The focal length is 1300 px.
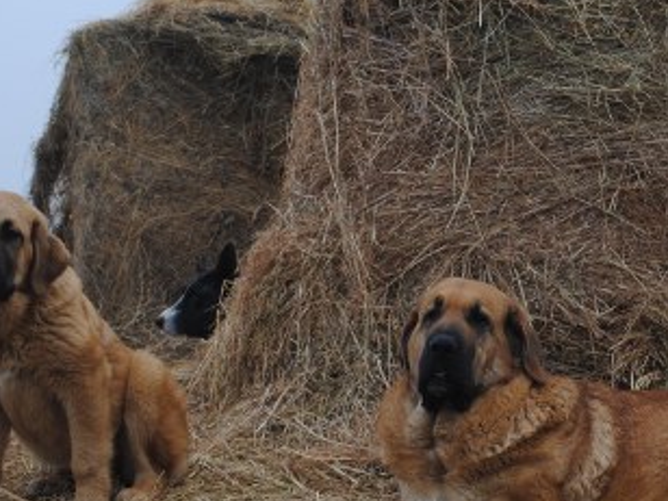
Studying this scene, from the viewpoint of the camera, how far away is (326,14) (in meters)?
7.03

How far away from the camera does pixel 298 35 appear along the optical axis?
10.9m

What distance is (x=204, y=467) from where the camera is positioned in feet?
19.0

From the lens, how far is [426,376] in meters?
4.76

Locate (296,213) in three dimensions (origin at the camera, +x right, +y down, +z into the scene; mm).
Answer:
(-204, -198, 7085)

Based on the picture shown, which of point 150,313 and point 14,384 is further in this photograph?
point 150,313

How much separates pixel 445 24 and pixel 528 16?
1.36 ft

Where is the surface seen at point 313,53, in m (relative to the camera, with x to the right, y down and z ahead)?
(-0.11, -1.08, 7.21)

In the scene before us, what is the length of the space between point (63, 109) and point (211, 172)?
1734 mm

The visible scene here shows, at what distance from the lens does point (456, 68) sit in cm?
657

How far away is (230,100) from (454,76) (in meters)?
4.83

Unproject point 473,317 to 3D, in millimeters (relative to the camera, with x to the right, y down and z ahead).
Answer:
(524, 251, 4844)

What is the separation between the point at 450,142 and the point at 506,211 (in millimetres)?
466

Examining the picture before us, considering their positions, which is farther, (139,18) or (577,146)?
(139,18)

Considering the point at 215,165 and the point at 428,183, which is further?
the point at 215,165

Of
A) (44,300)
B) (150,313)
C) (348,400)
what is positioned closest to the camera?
(44,300)

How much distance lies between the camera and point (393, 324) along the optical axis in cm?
641

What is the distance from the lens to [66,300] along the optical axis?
5085 millimetres

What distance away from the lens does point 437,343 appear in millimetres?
4693

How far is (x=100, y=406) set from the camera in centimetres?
505

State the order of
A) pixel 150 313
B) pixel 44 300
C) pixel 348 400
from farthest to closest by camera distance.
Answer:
pixel 150 313, pixel 348 400, pixel 44 300

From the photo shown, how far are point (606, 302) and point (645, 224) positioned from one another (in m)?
0.51

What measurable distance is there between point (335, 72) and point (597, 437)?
110 inches
